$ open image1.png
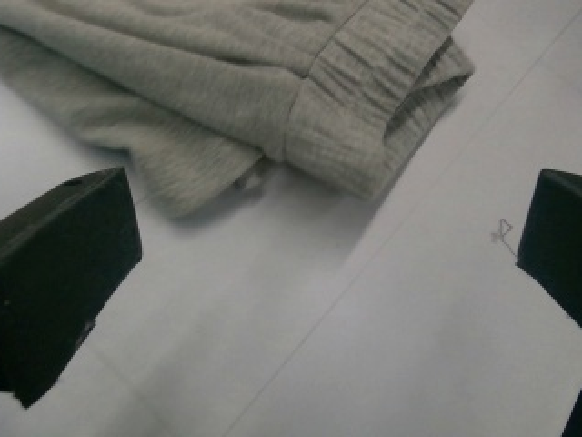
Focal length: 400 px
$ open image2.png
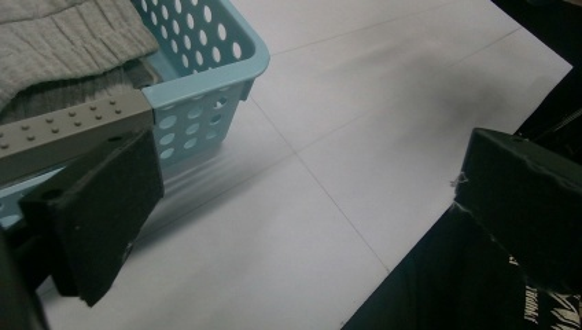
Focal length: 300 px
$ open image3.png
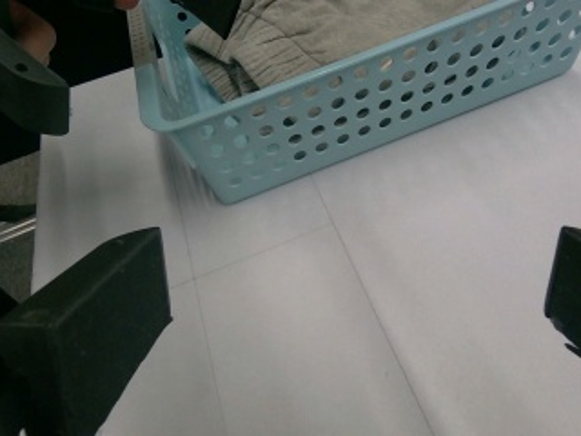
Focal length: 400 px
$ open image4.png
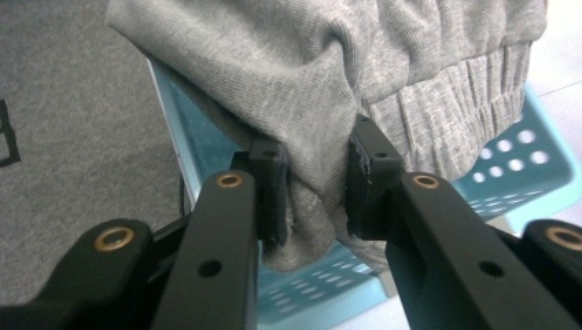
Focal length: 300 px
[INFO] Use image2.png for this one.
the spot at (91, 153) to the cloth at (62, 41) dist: 140 mm.
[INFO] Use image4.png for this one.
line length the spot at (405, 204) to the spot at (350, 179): 27 mm.
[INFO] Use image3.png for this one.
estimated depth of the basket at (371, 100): 230 mm.
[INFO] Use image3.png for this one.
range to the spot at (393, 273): 219 mm.
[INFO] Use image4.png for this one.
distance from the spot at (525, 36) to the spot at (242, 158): 150 mm.
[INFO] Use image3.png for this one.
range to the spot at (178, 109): 256 mm.
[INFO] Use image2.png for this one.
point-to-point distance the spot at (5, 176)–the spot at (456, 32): 507 mm.
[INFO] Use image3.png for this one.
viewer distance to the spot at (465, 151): 252 mm.
